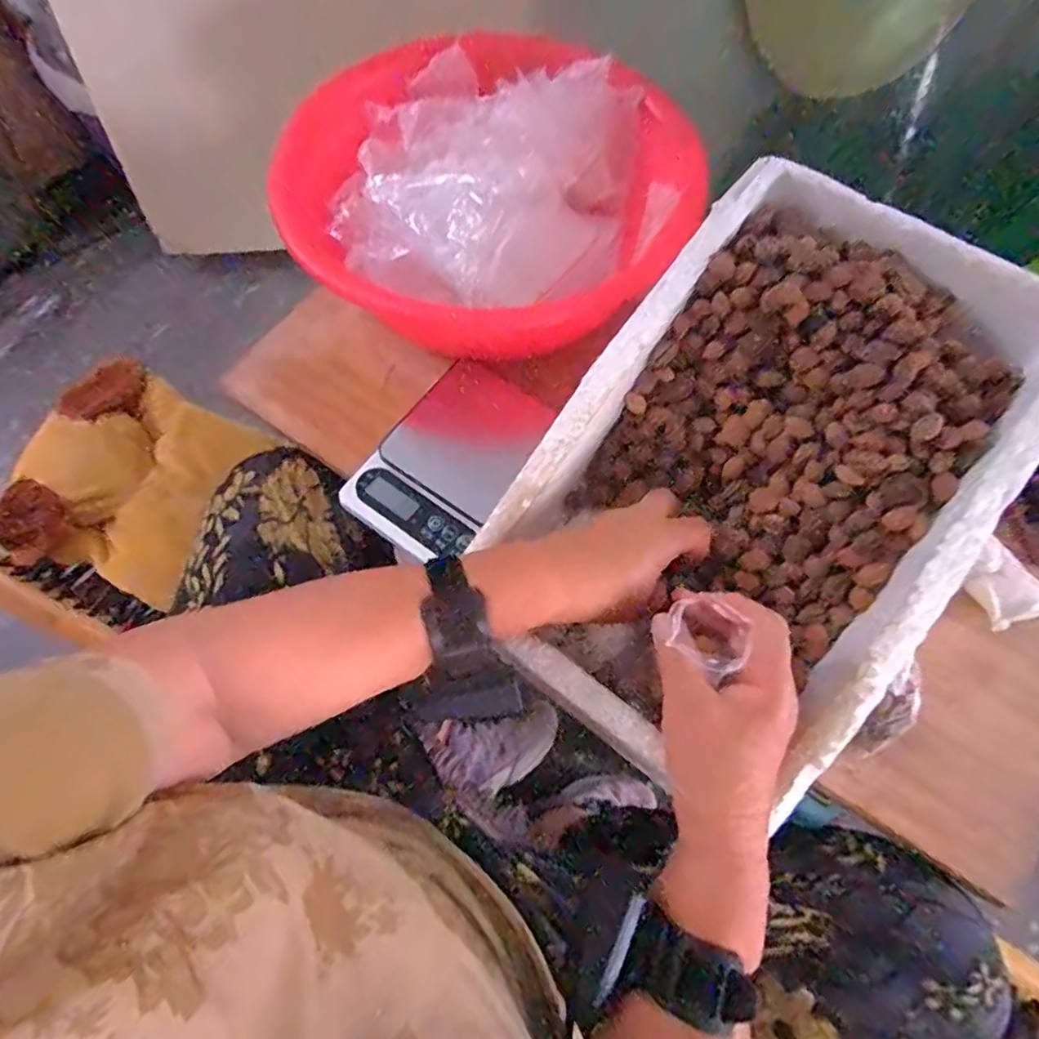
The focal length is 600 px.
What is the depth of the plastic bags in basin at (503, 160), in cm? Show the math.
Edges: (334, 195), (628, 197)
Physical size ~ 26.9 cm
Apparent size = sqrt((628 - 334)**2 + (197 - 195)**2) = 294 px
Depth = focal length * physical size / apparent size = 600 * 26.9 / 294 = 54.9 cm
